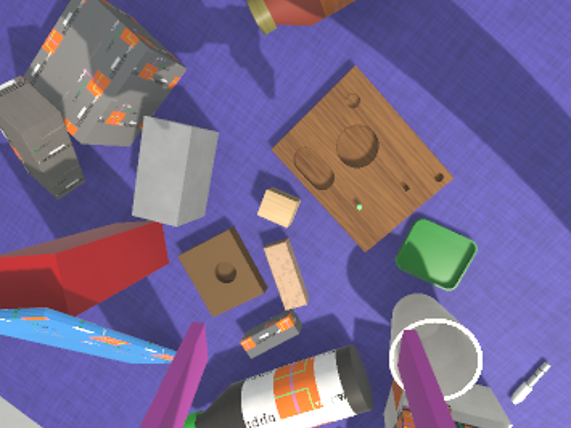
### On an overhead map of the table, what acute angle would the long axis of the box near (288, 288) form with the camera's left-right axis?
71°.

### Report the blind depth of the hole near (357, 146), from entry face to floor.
1 cm.

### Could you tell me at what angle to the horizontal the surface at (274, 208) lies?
0°.

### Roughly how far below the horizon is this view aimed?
77°.

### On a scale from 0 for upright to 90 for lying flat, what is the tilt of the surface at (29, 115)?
48°.

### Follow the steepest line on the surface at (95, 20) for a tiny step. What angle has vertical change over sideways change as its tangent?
0°.

